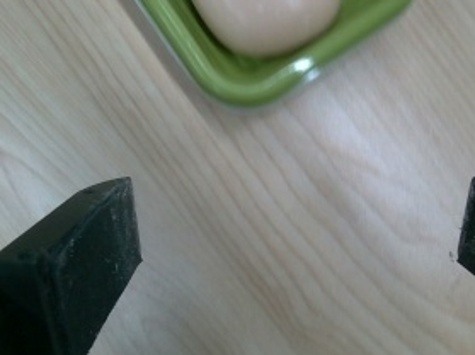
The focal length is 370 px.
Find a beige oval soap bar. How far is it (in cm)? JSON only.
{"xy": [264, 16], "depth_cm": 12.8}
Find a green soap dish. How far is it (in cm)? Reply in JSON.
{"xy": [246, 80], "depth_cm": 13.5}
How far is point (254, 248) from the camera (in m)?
0.17
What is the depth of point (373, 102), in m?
0.16
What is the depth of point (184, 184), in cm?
16.3
